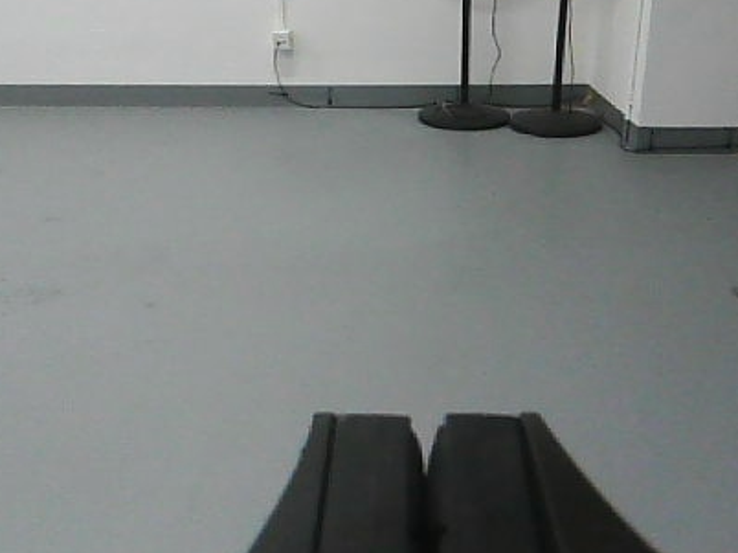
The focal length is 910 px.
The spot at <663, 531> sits 147.6 centimetres from the camera.
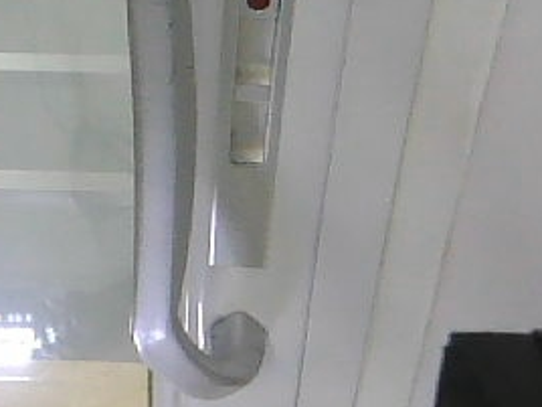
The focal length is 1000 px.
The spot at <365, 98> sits 41.4 centimetres from the camera.
